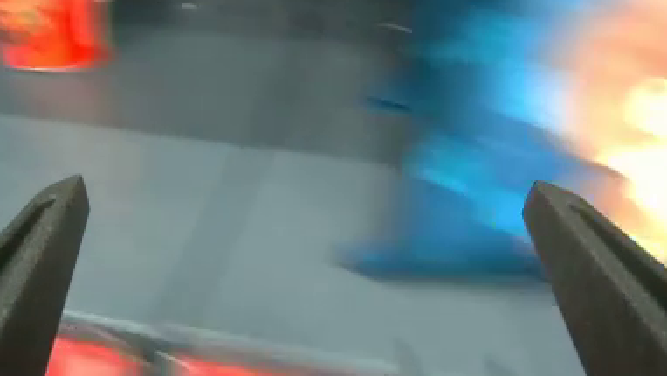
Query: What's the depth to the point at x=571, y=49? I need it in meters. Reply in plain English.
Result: The estimated depth of the point at x=571, y=49 from the camera is 0.197 m.
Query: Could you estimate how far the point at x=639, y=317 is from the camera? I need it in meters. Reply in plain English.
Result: Seen from the camera, the point at x=639, y=317 lies at a depth of 0.089 m.
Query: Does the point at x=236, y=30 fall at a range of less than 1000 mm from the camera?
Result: Yes.
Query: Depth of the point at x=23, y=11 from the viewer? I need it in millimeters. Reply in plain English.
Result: The point at x=23, y=11 is at a depth of 349 mm.
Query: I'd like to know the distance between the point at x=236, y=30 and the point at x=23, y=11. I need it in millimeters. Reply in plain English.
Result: The distance of the point at x=236, y=30 from the point at x=23, y=11 is about 147 mm.
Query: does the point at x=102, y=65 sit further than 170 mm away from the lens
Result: Yes.
